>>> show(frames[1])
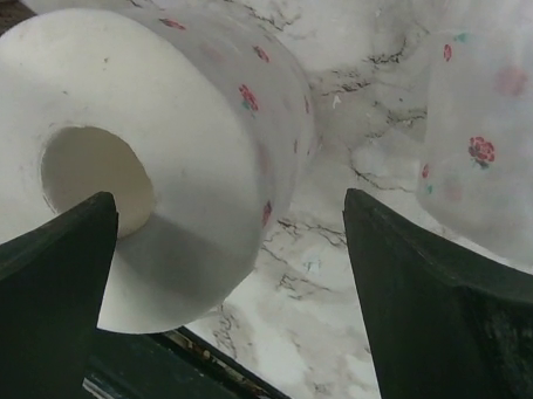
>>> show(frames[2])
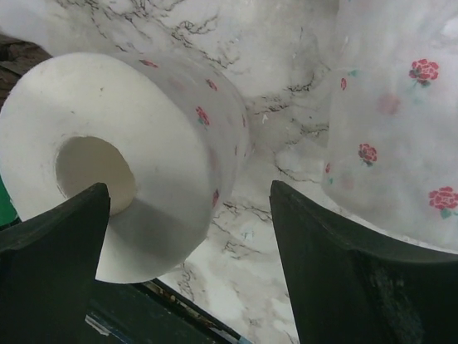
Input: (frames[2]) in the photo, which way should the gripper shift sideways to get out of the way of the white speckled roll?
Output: right
